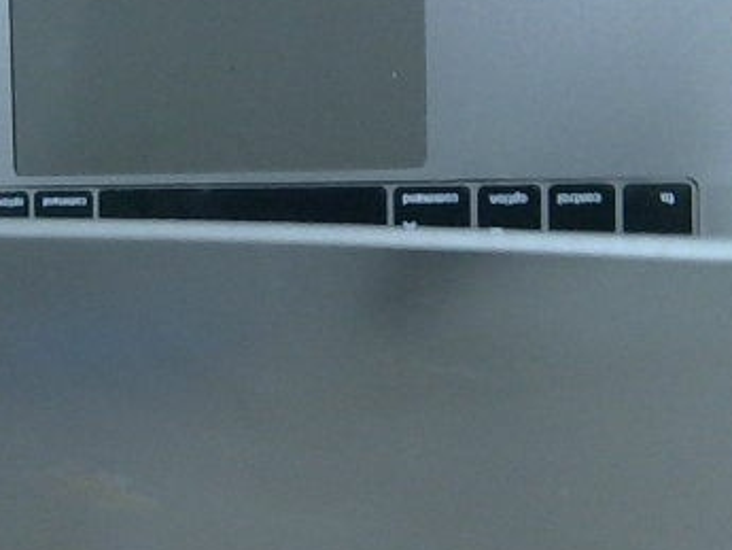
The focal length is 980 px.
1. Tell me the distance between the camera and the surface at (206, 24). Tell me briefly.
Looks like 29.2 cm.
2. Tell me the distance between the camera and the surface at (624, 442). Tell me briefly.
Looks like 16.5 cm.
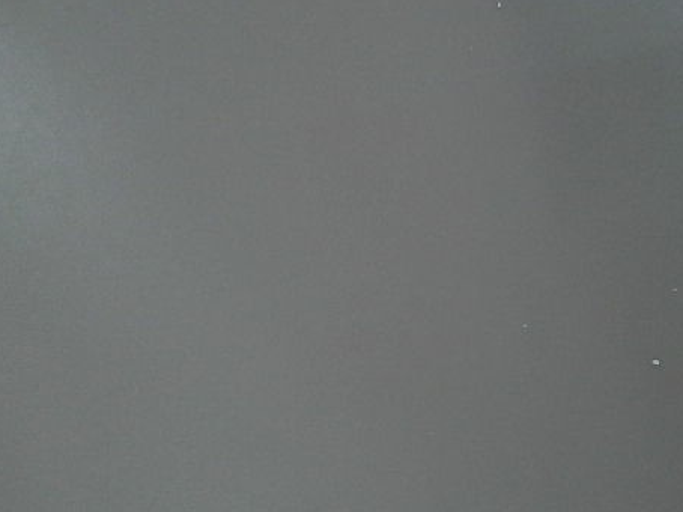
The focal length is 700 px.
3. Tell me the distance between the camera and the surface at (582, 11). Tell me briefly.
Looks like 36.8 cm.
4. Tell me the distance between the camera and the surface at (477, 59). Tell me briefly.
Looks like 36.8 cm.
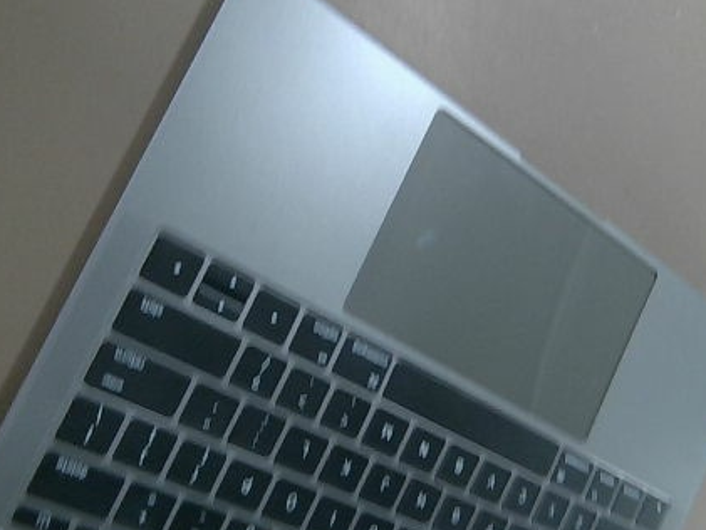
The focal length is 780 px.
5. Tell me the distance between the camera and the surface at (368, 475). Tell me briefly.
Looks like 29.4 cm.
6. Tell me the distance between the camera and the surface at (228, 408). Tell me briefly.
Looks like 26.8 cm.
